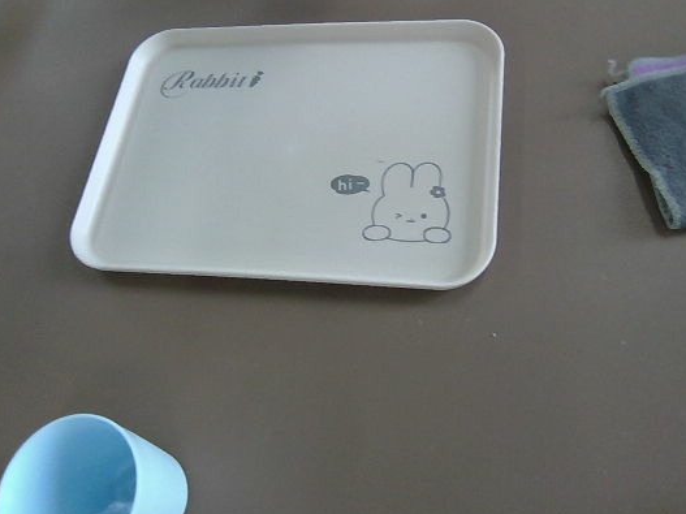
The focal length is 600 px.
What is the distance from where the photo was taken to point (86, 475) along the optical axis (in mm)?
346

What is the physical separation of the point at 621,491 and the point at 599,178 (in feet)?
0.616

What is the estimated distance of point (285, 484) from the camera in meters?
0.345

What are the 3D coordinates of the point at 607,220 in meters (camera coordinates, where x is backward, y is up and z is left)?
(-0.377, 0.023, -0.166)

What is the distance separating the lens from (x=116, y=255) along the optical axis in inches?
16.19

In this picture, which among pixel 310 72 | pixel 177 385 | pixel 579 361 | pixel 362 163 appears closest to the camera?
pixel 579 361

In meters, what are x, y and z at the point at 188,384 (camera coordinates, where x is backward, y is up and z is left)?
(-0.374, -0.079, 0.096)

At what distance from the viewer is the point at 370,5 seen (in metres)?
0.464

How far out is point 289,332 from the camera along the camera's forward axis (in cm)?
37.8

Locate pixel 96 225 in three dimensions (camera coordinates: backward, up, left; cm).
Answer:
(-42.3, 2.2, 17.2)

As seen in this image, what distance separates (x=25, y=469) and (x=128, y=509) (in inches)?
2.46

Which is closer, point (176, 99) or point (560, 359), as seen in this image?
point (560, 359)

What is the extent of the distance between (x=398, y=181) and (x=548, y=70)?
0.134 m

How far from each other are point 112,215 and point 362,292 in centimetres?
18.7

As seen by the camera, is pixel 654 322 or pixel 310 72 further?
pixel 310 72

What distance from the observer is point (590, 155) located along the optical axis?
1.284 feet

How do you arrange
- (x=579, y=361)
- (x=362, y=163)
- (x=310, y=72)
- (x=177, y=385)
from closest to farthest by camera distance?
(x=579, y=361) < (x=177, y=385) < (x=362, y=163) < (x=310, y=72)

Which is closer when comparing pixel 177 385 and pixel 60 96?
pixel 177 385

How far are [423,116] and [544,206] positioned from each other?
0.105m

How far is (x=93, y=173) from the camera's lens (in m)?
0.438

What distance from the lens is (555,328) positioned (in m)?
0.358

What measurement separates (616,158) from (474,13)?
0.155 meters

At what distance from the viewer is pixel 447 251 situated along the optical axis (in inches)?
15.09
